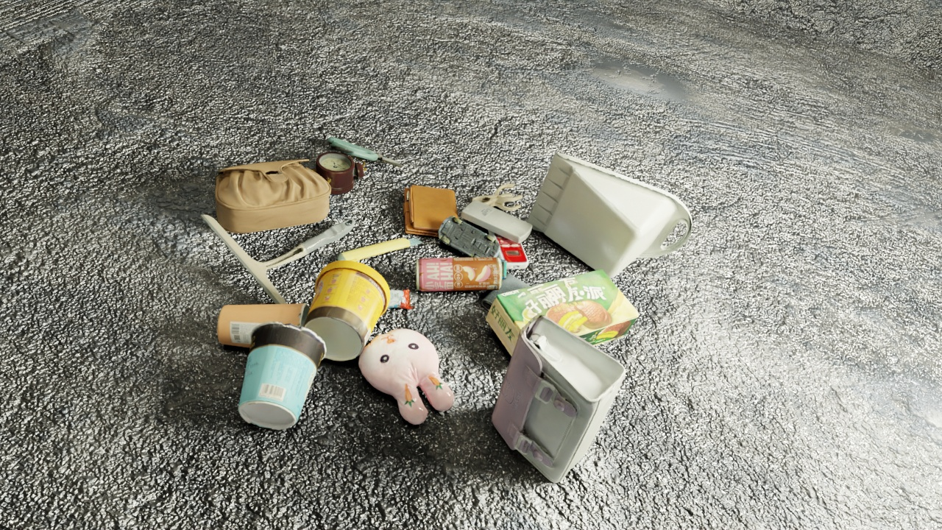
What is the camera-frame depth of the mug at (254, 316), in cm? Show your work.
Edge pixels: (216, 325), (301, 323)
Physical size parallel to the image plane ≈ 12.7 cm
Size in pixels = √((301 − 216)² + (325 − 323)²) = 85 px
Focal length ≈ 680 px
Depth = focal length × physical size ÷ size in pixels = 680 × 12.7 ÷ 85 = 101.6 cm
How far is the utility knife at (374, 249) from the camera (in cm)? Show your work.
Edge pixels: (338, 260), (418, 239)
Physical size parallel to the image plane ≈ 15.1 cm
Size in pixels = √((418 − 338)² + (260 − 239)²) = 83 px
Depth = focal length × physical size ÷ size in pixels = 680 × 15.1 ÷ 83 = 123.7 cm
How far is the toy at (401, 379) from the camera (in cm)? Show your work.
Edge pixels: (375, 336), (447, 410)
Physical size parallel to the image plane ≈ 15.4 cm
Size in pixels = √((447 − 375)² + (410 − 336)²) = 103 px
Depth = focal length × physical size ÷ size in pixels = 680 × 15.4 ÷ 103 = 101.7 cm
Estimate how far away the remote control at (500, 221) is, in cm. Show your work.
Edge pixels: (465, 207), (528, 236)
Physical size parallel to the image plane ≈ 13.5 cm
Size in pixels = √((528 − 465)² + (236 − 207)²) = 69 px
Depth = focal length × physical size ÷ size in pixels = 680 × 13.5 ÷ 69 = 133.0 cm
